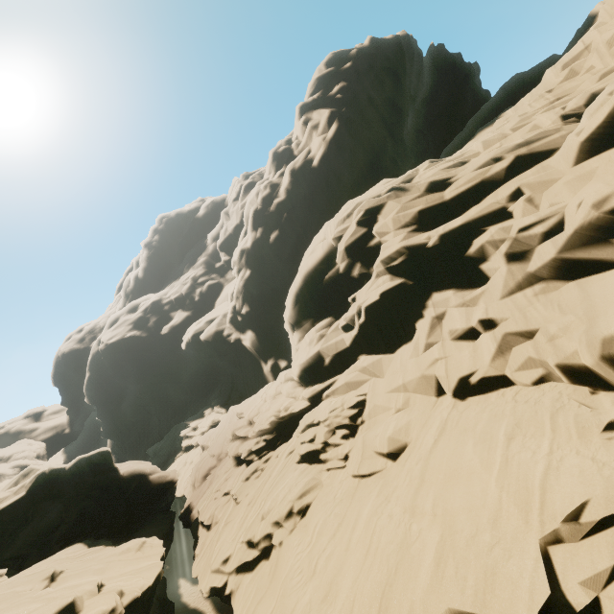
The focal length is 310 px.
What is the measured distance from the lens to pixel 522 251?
10.9 m

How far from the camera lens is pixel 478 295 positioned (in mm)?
12242

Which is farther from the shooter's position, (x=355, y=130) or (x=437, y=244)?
(x=355, y=130)

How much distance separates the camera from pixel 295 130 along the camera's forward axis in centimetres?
4300

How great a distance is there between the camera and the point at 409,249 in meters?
14.6

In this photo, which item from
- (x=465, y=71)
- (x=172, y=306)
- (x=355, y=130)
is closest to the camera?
(x=355, y=130)

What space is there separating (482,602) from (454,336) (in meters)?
8.78

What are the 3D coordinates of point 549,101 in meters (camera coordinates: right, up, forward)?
(14.02, 11.91, 17.77)

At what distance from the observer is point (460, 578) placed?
5758mm

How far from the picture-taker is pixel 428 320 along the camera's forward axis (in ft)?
45.4

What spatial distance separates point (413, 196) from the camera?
16.4 metres

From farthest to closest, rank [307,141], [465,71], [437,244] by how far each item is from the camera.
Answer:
1. [465,71]
2. [307,141]
3. [437,244]

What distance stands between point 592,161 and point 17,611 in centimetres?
2219

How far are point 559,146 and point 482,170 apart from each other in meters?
2.80

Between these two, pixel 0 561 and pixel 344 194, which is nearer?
pixel 0 561

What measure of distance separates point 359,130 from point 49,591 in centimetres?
4116

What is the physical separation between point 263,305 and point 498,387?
3432 centimetres

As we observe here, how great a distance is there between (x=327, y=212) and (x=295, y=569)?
110 ft

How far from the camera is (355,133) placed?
34.8 m

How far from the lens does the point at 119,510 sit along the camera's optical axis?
19547 millimetres

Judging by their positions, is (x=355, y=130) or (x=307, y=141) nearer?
(x=355, y=130)

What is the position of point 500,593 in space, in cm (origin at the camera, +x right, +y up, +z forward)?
(318, -471, 505)

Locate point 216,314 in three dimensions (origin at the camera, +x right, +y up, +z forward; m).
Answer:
(-14.62, -1.16, 49.50)
